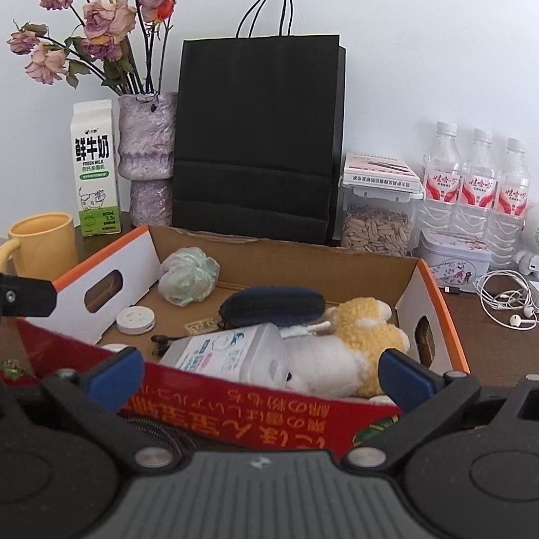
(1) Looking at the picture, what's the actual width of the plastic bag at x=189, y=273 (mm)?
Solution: approx. 62 millimeters
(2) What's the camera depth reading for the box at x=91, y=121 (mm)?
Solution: approx. 519 millimeters
